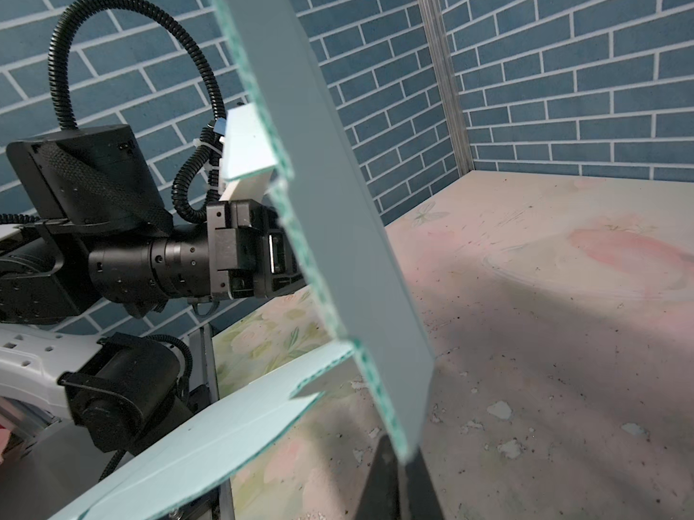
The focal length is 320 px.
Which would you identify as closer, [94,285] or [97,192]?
[97,192]

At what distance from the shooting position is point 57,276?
10.44 inches

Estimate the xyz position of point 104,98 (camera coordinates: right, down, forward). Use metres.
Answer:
(-0.371, -0.236, 0.570)

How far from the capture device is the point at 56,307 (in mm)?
276

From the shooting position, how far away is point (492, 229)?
0.543 m

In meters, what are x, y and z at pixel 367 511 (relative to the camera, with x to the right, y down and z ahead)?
(0.005, 0.048, 0.066)

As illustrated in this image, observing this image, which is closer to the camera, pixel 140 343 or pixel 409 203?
pixel 140 343

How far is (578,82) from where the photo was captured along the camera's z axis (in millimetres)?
530

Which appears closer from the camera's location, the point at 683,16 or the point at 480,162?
the point at 683,16

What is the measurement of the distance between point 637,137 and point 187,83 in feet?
2.541

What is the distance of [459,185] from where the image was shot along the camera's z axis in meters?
0.776

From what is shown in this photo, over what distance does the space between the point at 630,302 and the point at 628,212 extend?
196mm

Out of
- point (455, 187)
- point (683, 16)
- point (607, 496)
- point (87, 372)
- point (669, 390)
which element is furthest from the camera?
point (455, 187)

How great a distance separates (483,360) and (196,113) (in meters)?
0.608

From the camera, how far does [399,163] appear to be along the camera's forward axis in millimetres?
811

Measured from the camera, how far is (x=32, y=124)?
1.795 feet

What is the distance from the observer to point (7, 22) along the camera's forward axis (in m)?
0.515

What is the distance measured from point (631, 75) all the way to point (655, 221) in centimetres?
23.7

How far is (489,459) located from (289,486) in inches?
7.67

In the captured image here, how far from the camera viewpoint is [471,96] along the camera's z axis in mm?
764

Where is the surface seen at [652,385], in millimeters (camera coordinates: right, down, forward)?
(261, 100, 239)

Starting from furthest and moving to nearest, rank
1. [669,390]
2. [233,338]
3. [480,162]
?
[480,162]
[233,338]
[669,390]

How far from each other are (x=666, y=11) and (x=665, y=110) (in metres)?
0.126
